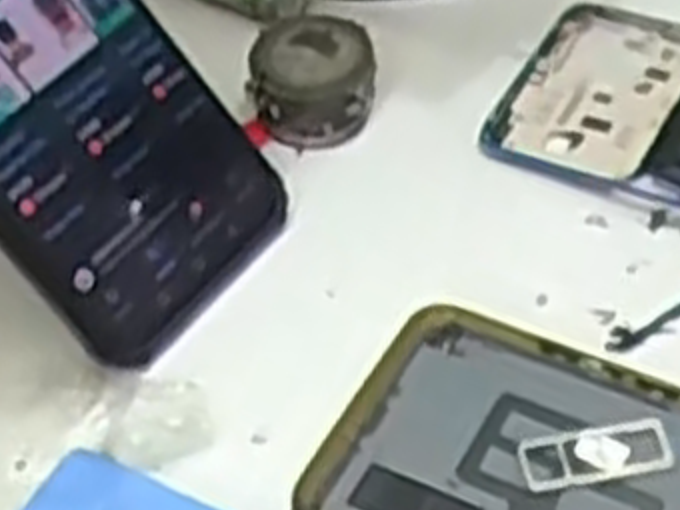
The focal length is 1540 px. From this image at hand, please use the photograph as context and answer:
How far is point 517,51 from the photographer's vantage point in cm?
50.6

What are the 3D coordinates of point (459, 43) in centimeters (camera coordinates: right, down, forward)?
(4.0, -7.2, 51.7)

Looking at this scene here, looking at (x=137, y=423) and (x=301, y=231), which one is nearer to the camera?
(x=137, y=423)

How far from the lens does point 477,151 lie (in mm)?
474

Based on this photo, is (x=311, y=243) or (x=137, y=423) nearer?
(x=137, y=423)

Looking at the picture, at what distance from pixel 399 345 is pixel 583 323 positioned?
0.173 ft

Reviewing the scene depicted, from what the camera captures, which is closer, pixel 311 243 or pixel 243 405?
pixel 243 405

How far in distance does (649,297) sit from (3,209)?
0.583ft

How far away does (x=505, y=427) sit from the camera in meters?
0.40

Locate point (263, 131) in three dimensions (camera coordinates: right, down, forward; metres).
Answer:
(-0.024, -0.039, 0.483)

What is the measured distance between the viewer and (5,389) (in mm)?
424

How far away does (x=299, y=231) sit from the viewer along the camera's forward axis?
46.0 cm

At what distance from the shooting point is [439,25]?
52.3 cm

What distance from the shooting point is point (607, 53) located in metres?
0.50

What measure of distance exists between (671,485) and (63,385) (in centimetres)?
16.2

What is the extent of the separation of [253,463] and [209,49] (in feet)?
0.60

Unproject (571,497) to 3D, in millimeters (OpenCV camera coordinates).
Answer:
(57, 60, 383)

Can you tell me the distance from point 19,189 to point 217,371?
0.236ft

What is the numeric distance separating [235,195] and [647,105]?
132 millimetres

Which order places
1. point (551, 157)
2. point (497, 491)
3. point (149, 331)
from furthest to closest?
1. point (551, 157)
2. point (149, 331)
3. point (497, 491)

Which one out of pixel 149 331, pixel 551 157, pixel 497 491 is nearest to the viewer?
pixel 497 491

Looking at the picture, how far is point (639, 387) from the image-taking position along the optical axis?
400 millimetres

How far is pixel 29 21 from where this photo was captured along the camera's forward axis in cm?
42.4
